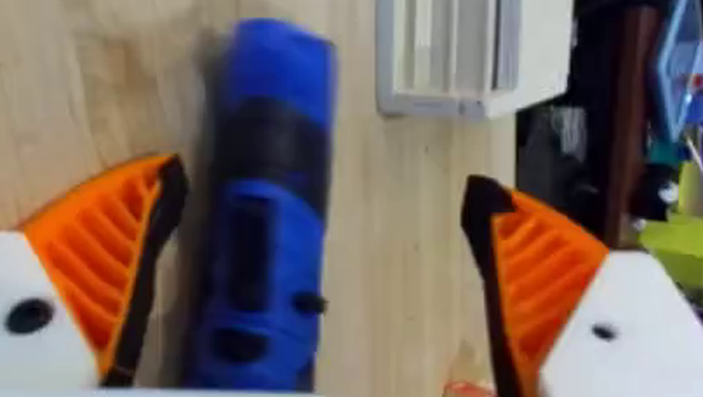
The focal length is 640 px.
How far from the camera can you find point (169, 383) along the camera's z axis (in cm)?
22.2

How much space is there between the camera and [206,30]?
0.678 ft

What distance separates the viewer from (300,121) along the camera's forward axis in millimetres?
204

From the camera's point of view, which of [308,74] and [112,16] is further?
[308,74]

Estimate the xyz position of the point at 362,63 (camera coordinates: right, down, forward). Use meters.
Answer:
(0.005, -0.060, 0.282)

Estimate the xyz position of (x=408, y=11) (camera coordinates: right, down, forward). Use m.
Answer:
(0.026, -0.086, 0.288)

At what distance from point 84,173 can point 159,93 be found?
3.5cm

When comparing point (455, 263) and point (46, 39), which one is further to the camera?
point (455, 263)

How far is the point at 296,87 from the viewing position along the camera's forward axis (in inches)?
7.95

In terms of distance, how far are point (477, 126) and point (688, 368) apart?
25.7 cm

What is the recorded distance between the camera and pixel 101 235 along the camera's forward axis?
17.1 cm

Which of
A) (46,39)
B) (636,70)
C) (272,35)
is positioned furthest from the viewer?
(636,70)

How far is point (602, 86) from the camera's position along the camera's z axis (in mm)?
1213

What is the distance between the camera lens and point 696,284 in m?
1.33

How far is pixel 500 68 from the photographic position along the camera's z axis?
0.955 feet

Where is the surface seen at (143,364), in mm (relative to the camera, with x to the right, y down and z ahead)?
(-69, 55, 211)

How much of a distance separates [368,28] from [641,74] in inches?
40.96

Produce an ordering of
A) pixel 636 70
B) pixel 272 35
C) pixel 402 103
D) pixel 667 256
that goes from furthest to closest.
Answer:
pixel 667 256, pixel 636 70, pixel 402 103, pixel 272 35

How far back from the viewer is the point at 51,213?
0.539ft

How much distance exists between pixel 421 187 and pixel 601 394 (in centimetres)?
21.3

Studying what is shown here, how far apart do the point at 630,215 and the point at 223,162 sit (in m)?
1.19

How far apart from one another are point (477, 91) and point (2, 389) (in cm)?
21.7

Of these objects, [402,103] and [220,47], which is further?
[402,103]
